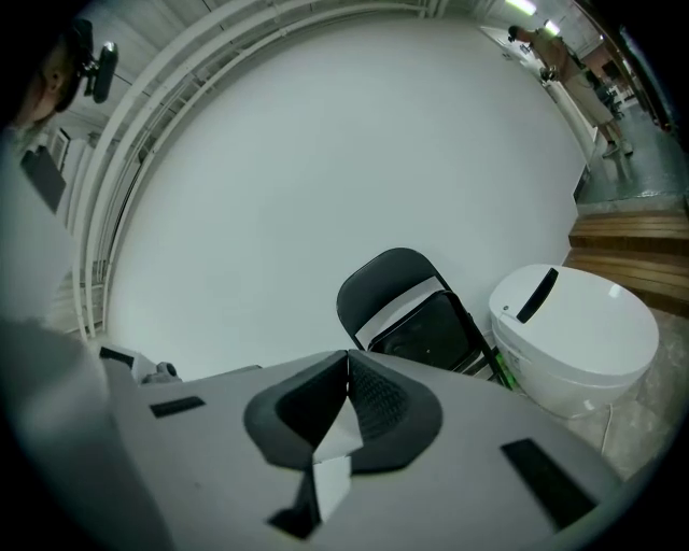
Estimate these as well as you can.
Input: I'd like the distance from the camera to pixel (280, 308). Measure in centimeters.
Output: approx. 75 cm
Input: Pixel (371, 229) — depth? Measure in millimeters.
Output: approx. 699 mm
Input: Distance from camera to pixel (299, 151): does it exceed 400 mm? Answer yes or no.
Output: yes
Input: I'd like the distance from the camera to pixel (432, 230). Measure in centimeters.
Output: approx. 68 cm
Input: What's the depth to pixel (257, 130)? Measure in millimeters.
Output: approx. 668 mm
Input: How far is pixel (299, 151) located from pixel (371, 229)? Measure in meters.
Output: approx. 0.53 m
